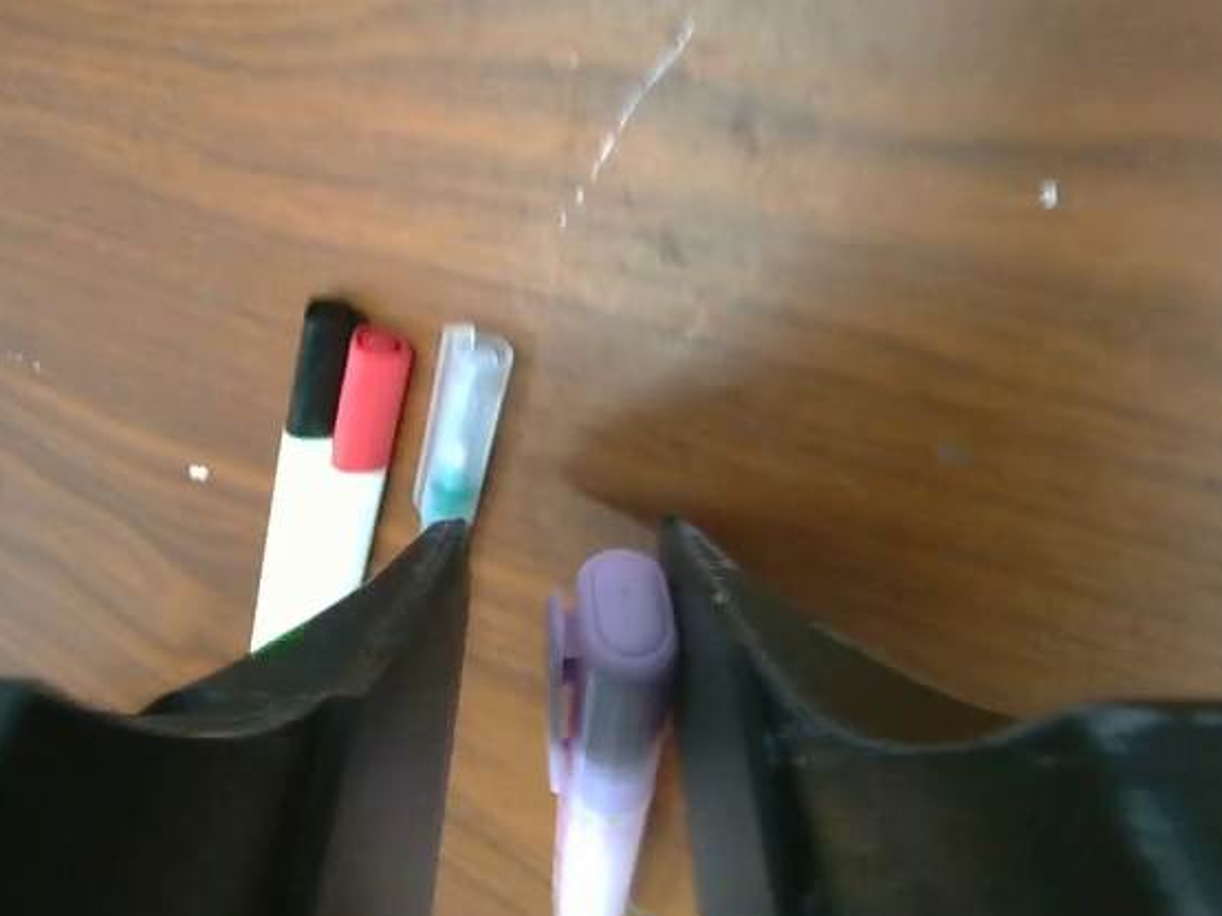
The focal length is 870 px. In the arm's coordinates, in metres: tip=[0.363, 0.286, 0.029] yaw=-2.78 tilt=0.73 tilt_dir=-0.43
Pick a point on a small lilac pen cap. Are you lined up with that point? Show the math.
Small lilac pen cap: at (611, 650)
Where the gripper would land, going straight down: (606, 503)
Error right in the image: about 0.022 m
Error up in the image: about -0.002 m
Image right, in the arm's axes = (cos(yaw), sin(yaw)) = (cos(-2.78), sin(-2.78)) = (-0.935, -0.354)
Image up, in the arm's axes = (-sin(yaw), cos(yaw)) = (0.354, -0.935)
Move = error right * image right + error up * image up = 0.022 * (-0.935, -0.354) + (-0.002) * (0.354, -0.935) = (-0.021, -0.006) m
New position = tip + move = (0.363, 0.286) + (-0.021, -0.006) = (0.342, 0.280) m
Length of the move = sqrt((-0.021)^2 + (-0.006)^2) = 0.022 m
Lined up (within 0.02 m)? 0.022 >= 0.02, so no
